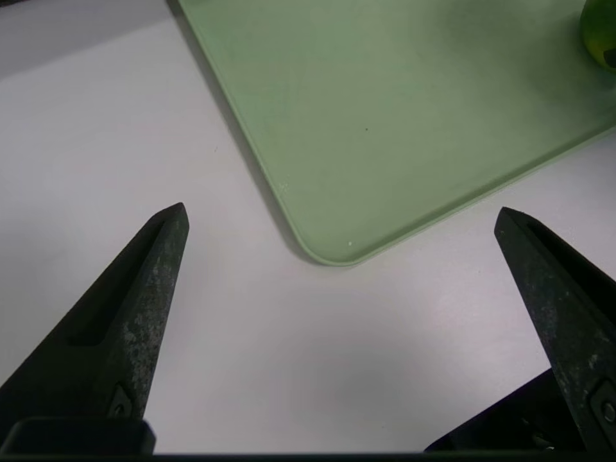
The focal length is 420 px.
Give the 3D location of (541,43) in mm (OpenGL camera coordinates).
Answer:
(200, 161, -351)

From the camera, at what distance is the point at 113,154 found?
29.1 cm

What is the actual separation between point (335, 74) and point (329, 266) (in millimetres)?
149

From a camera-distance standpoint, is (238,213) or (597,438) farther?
(238,213)

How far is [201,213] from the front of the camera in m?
0.29

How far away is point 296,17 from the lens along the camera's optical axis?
1.059 feet

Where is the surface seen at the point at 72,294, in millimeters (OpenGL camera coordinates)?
(-157, -43, -275)

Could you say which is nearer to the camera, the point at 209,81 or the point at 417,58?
the point at 209,81

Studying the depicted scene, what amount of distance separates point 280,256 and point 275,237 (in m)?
0.01

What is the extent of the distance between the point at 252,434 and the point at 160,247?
223 millimetres

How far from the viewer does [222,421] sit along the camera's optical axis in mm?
277

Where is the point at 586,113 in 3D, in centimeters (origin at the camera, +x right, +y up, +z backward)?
(23.7, 10.0, -34.9)

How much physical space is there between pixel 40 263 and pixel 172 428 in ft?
0.46

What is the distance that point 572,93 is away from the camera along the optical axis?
349mm

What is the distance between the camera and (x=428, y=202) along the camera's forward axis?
0.32 meters

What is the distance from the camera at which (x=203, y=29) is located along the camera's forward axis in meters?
0.31

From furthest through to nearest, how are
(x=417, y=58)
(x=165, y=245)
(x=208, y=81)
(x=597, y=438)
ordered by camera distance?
(x=417, y=58) > (x=208, y=81) > (x=165, y=245) > (x=597, y=438)

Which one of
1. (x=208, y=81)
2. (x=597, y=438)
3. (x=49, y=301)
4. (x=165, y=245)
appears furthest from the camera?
(x=208, y=81)

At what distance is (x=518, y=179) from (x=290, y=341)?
0.716 ft

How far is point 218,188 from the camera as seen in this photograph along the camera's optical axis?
298 mm

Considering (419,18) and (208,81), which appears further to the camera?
(419,18)

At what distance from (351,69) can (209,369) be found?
246 millimetres

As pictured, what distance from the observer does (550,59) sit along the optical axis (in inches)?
13.79
